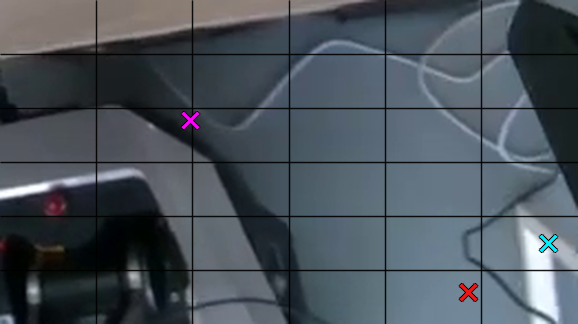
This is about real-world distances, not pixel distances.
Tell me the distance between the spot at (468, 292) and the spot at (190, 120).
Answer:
~51.9 cm
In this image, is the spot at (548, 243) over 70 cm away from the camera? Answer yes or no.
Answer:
Yes.
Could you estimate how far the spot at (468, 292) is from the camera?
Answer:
The camera is 123.6 cm from the spot at (468, 292).
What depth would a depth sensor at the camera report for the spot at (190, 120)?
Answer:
That's 119.0 cm.
